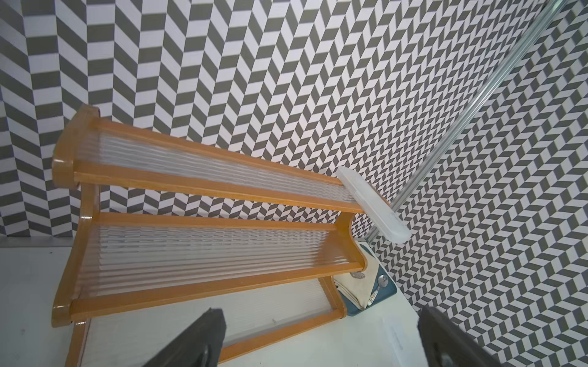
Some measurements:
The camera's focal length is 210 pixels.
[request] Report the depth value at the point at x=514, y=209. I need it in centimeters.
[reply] 62.5 centimeters
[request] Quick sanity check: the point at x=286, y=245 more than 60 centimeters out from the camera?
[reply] No
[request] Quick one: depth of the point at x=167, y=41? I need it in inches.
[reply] 12.1 inches
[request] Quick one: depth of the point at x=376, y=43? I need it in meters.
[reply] 0.445 meters
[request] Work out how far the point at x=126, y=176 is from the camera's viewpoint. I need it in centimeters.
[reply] 19.1 centimeters
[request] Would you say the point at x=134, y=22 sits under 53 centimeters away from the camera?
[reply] Yes
